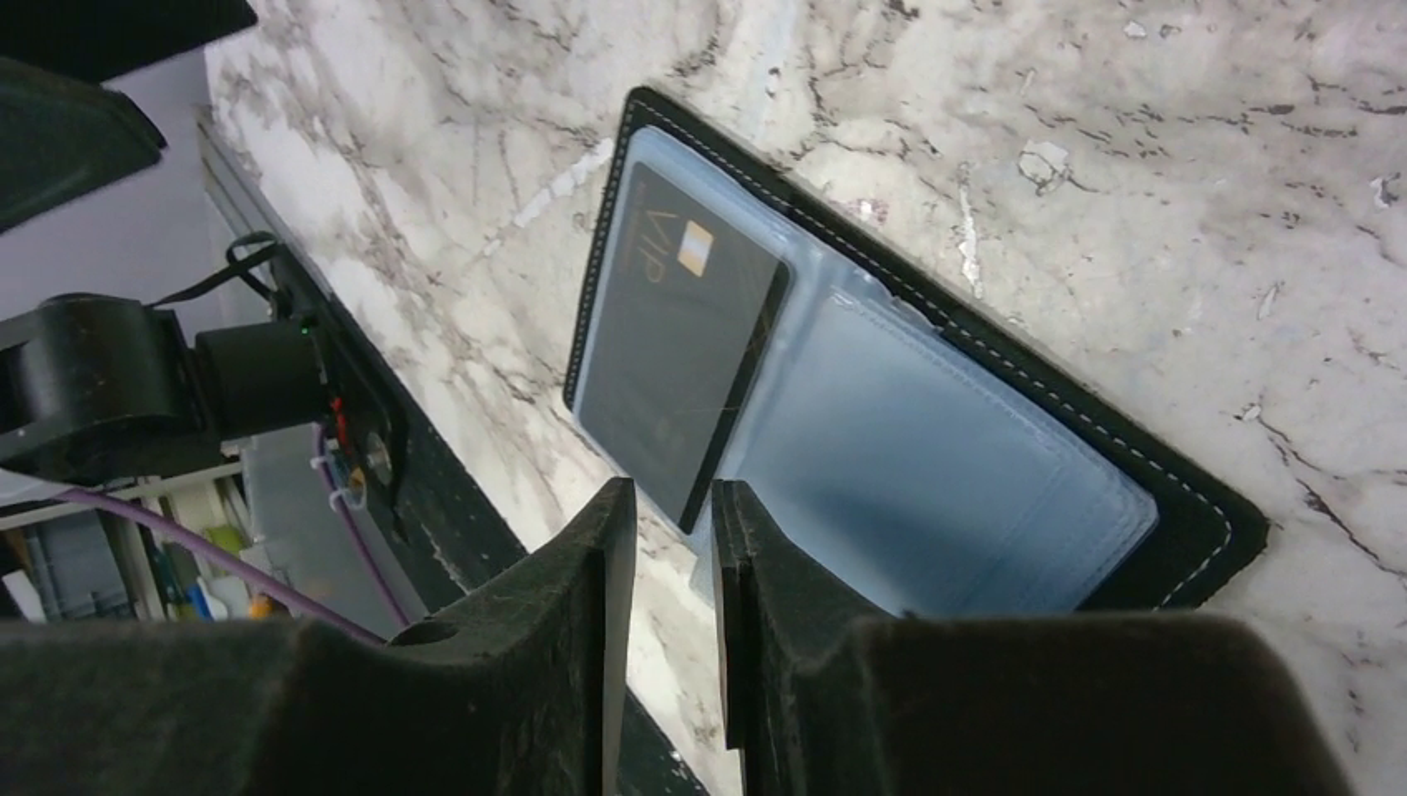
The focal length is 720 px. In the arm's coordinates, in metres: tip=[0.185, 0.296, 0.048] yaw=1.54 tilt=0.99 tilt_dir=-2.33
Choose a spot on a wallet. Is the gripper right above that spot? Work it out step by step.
Wallet: pixel (783, 368)
Where the gripper would land: (763, 460)
Offset right in the image ≈ 0.006 m
Offset up in the image ≈ 0.022 m
Image right, in the arm's axes = (cos(yaw), sin(yaw)) = (cos(1.54), sin(1.54)) = (0.031, 1.000)
Image up, in the arm's axes = (-sin(yaw), cos(yaw)) = (-1.000, 0.031)
Move = offset right × image right + offset up × image up = 0.006 × (0.031, 1.000) + 0.022 × (-1.000, 0.031) = (-0.022, 0.007) m
Target = tip + move = (0.185, 0.296) + (-0.022, 0.007) = (0.163, 0.303) m
Length of the move = √((-0.022)² + 0.007²) = 0.023 m
Lined up (within 0.02 m)? 0.023 ≥ 0.02, so no
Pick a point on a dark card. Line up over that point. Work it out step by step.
Dark card: pixel (696, 289)
Where the gripper would land: (763, 460)
Offset right in the image ≈ -0.021 m
Offset up in the image ≈ 0.037 m
Image right, in the arm's axes = (cos(yaw), sin(yaw)) = (cos(1.54), sin(1.54)) = (0.031, 1.000)
Image up, in the arm's axes = (-sin(yaw), cos(yaw)) = (-1.000, 0.031)
Move = offset right × image right + offset up × image up = -0.021 × (0.031, 1.000) + 0.037 × (-1.000, 0.031) = (-0.038, -0.020) m
Target = tip + move = (0.185, 0.296) + (-0.038, -0.020) = (0.147, 0.276) m
Length of the move = √((-0.038)² + (-0.020)²) = 0.043 m
Lined up before moving (within 0.02 m)? 0.043 ≥ 0.02, so no
